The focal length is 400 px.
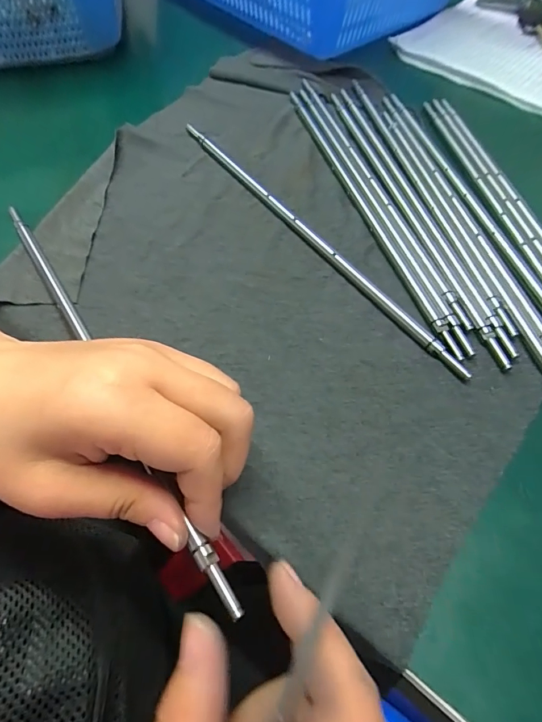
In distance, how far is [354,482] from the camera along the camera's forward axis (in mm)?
192

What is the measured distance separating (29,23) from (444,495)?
0.460 metres

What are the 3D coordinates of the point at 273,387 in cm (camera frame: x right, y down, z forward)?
(0.1, 1.4, 21.6)

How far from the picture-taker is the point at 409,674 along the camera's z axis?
155mm

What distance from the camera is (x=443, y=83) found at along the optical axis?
1.231 ft

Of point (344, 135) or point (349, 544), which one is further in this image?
point (344, 135)

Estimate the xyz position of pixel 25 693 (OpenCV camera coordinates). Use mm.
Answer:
(-123, 166, 202)

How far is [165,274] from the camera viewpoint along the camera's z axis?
25.2 centimetres

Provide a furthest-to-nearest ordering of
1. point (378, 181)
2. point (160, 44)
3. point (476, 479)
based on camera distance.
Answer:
point (160, 44) > point (378, 181) > point (476, 479)

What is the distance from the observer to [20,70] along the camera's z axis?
0.360 m

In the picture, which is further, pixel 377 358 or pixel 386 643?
pixel 377 358

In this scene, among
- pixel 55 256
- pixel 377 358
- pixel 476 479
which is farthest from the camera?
pixel 55 256

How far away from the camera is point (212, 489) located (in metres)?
0.146

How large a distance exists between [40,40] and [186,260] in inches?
10.44

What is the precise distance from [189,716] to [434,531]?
0.119 m

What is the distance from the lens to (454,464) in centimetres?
19.7

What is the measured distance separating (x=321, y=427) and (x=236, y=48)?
1.416ft

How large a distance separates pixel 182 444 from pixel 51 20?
1.293 ft

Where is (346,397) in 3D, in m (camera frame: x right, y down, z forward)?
(0.040, 0.019, 0.215)

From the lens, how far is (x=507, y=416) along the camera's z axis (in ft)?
0.685

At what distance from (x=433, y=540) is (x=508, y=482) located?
0.048 metres

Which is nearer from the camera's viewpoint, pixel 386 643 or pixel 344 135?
pixel 386 643

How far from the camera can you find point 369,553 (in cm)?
17.6
